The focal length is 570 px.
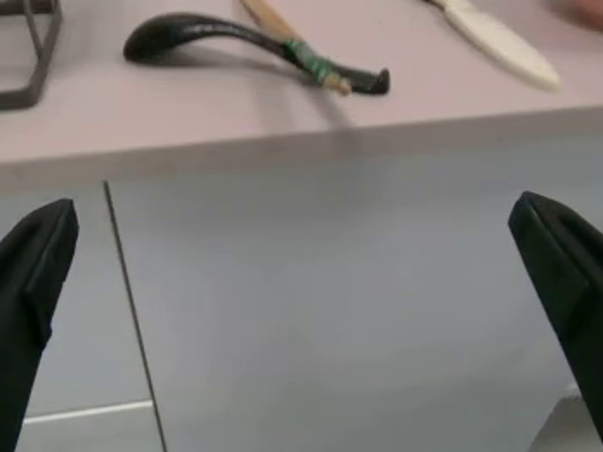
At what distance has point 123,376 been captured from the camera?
1.328ft

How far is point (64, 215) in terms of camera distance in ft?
0.387

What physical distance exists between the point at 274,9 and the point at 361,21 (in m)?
0.068

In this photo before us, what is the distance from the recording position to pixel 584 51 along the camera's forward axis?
38.9cm

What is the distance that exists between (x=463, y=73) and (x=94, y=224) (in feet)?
0.773

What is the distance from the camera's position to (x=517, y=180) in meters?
0.363

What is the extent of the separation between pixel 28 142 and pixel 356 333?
0.262m

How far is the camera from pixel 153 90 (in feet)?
1.070

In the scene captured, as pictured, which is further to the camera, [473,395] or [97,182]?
[473,395]

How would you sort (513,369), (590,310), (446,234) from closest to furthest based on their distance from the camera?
(590,310) < (446,234) < (513,369)

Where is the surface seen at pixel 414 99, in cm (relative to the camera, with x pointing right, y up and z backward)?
(6.2, 7.0, -32.8)

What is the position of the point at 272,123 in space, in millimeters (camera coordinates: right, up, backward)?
(-16, 53, -302)

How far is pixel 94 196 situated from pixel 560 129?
0.858 ft

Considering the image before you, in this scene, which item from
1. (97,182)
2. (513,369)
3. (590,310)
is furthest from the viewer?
(513,369)

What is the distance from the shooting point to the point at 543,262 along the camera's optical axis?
4.77 inches

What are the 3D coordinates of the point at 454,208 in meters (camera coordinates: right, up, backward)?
(0.095, 0.010, -0.366)

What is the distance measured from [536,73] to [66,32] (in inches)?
12.18

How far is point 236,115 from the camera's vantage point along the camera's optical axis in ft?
1.008

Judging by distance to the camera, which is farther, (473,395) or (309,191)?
(473,395)

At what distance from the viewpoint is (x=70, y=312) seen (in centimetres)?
35.3

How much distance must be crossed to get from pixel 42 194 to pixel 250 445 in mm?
313

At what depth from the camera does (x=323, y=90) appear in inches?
13.02
